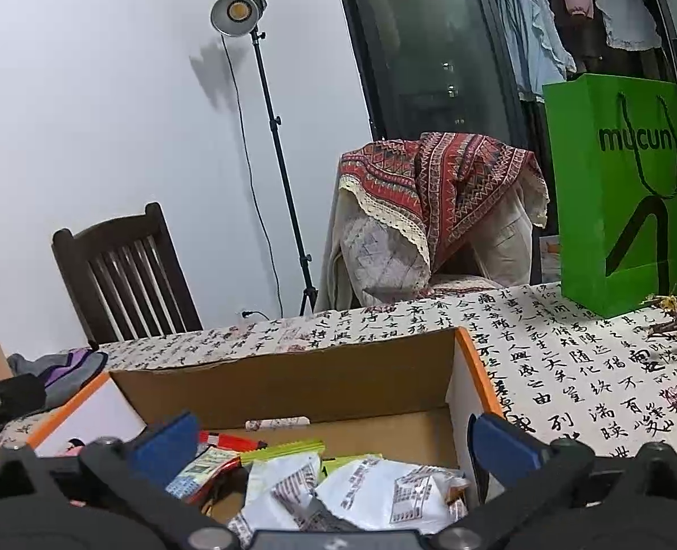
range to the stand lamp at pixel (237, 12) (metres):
1.37
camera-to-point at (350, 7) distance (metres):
1.66
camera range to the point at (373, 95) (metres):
1.78
